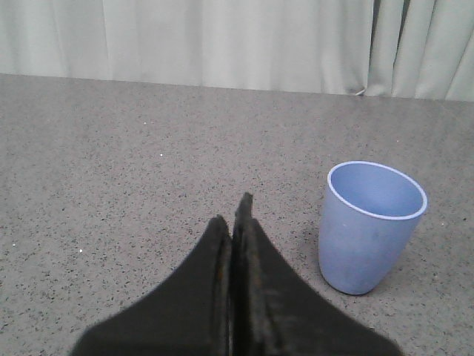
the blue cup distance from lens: 28.8cm.
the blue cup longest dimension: 11.8cm.
